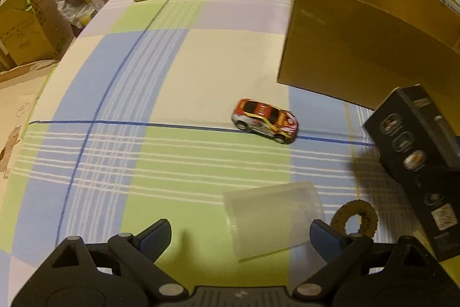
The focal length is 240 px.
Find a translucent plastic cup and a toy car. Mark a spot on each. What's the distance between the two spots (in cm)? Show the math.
Translucent plastic cup: pixel (272, 218), depth: about 19.1 cm
Toy car: pixel (262, 118), depth: about 21.3 cm
Offset across the image: about 8.7 cm
Depth offset = 21.3 - 19.1 = 2.2 cm
Total distance = sqrt(offset across the image^2 + depth offset^2) = sqrt(8.7^2 + 2.2^2) = 9.0 cm
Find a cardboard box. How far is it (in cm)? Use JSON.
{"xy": [366, 34], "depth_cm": 16.3}
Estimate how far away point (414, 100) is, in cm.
12.7
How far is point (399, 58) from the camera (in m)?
0.171
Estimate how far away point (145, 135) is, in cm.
22.2
